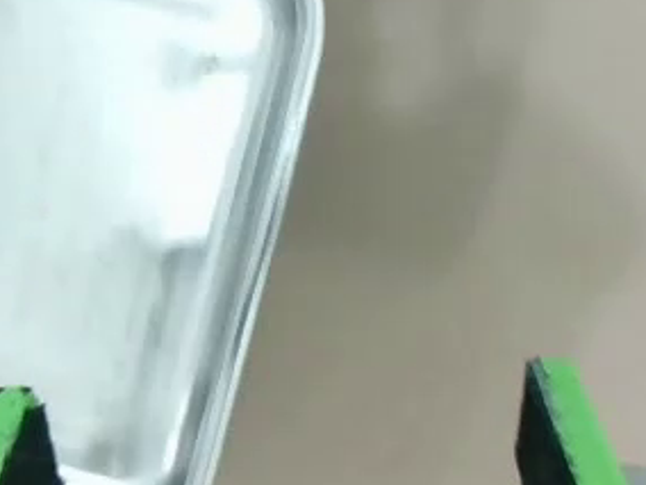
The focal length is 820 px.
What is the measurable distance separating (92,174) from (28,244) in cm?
2.9

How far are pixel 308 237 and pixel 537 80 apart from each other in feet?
0.250

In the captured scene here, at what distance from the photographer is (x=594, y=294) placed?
0.231 m

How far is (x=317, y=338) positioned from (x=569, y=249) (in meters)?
0.076

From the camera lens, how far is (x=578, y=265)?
229mm

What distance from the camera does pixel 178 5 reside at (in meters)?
0.211

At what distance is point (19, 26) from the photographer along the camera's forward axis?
21.2cm

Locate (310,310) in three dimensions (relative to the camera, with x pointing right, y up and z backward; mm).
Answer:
(-3, -19, -232)

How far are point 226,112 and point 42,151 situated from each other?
5.3cm

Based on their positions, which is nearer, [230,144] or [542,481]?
[542,481]

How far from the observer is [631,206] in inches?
8.85

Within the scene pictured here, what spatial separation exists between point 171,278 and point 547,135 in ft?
0.364

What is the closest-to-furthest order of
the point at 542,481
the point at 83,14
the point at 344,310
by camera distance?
1. the point at 542,481
2. the point at 83,14
3. the point at 344,310

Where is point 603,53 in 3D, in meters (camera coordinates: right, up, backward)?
(0.078, 0.051, -0.215)

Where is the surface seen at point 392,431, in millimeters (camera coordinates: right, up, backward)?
(21, -56, -241)

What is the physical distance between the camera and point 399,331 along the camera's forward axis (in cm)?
23.3

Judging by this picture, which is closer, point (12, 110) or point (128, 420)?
point (12, 110)

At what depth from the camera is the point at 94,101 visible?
217 mm

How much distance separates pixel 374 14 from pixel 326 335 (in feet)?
0.294

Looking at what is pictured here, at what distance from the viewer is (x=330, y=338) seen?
0.768ft

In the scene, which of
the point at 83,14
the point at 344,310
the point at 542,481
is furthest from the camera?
the point at 344,310

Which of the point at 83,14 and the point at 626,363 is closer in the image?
the point at 83,14

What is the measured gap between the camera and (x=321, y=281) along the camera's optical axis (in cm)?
23.0
